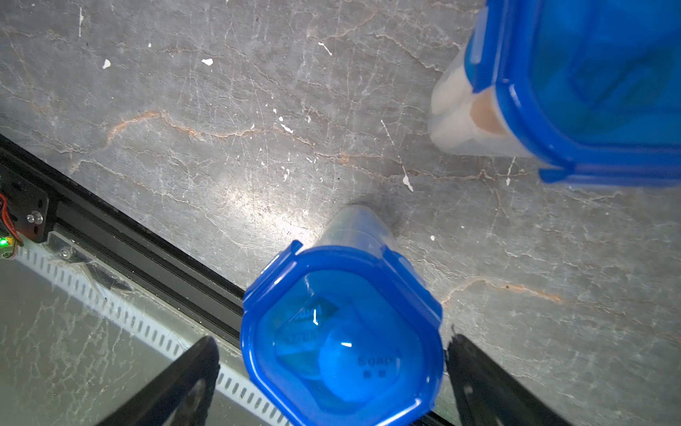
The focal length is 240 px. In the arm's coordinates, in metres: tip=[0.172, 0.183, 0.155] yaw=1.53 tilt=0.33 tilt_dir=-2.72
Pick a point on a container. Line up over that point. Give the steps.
Container: at (367, 382)
Where the gripper would land: (357, 239)
Offset right in the picture: about 0.012 m
Offset up in the picture: about -0.009 m
Picture right, in the arm's axes = (cos(yaw), sin(yaw)) = (cos(1.53), sin(1.53)) = (0.041, 0.999)
Picture up, in the arm's axes = (-sin(yaw), cos(yaw)) = (-0.999, 0.041)
Move = offset right * picture right + offset up * picture up = 0.012 * (0.041, 0.999) + (-0.009) * (-0.999, 0.041) = (0.009, 0.012) m
Target = tip + move = (0.172, 0.183) + (0.009, 0.012) = (0.181, 0.195) m
Distance to move = sqrt(0.009^2 + 0.012^2) = 0.015 m
Lined up to begin with (within 0.02 m)? 0.015 < 0.02, so yes
